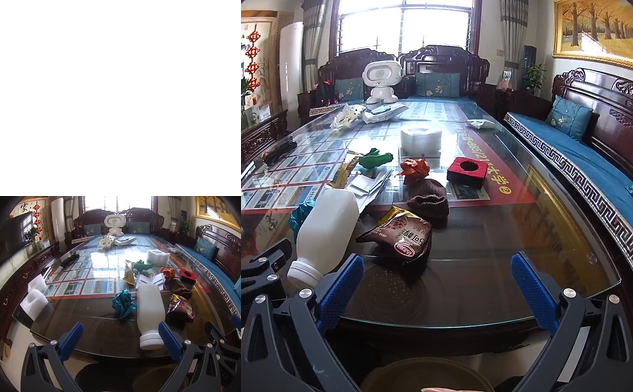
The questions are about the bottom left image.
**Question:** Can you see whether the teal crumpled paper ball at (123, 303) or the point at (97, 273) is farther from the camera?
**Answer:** the point at (97, 273)

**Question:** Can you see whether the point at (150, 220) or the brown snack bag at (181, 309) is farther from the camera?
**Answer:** the point at (150, 220)

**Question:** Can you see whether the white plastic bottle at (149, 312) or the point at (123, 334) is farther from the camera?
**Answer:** the point at (123, 334)

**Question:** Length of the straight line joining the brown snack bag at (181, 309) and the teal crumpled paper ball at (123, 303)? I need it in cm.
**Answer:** 13.0 cm

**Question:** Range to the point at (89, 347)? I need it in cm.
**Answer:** 15.2 cm

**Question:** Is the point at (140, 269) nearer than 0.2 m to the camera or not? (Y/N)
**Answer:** N

